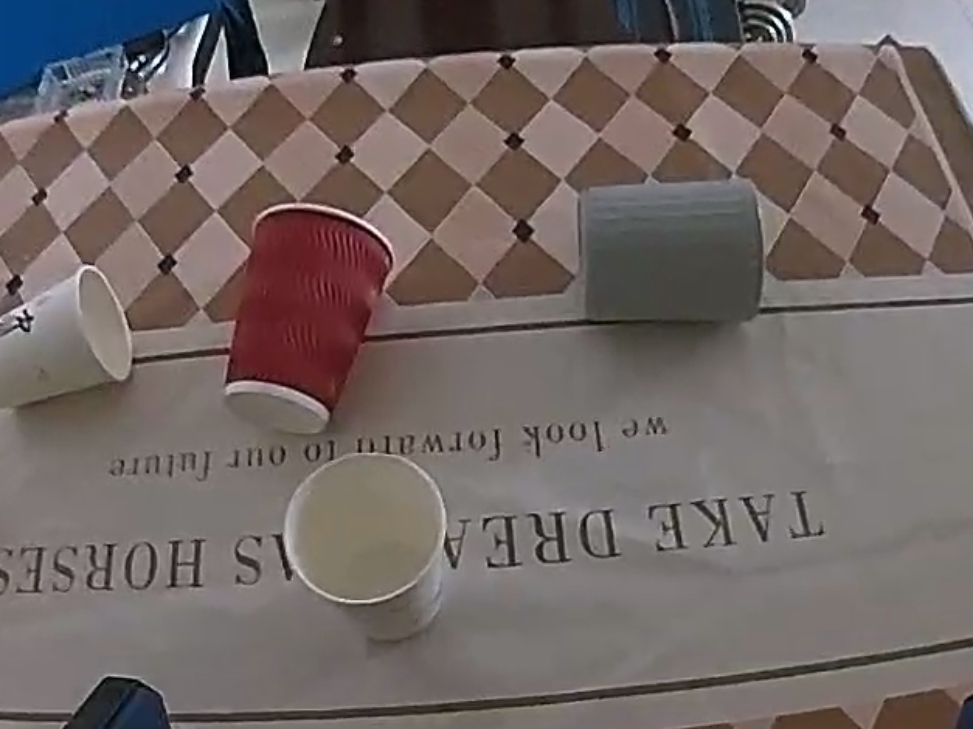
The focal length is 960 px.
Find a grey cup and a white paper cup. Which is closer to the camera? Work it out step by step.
Grey cup: at (664, 248), depth ~ 53.1 cm
White paper cup: at (363, 535), depth ~ 43.3 cm
Depths: 43.3 < 53.1
Answer: white paper cup
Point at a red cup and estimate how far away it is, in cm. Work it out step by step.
Location: (312, 290)
Opposite edges: (241, 298), (362, 339)
Apparent span = sqrt((362 - 241)**2 + (339 - 298)**2) = 128 px
Real span ~ 7.3 cm
Distance = focal length * real span / apparent span = 960 * 7.3 / 128 = 54.8 cm
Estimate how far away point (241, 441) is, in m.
0.55
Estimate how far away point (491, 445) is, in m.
0.55
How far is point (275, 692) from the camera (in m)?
0.48
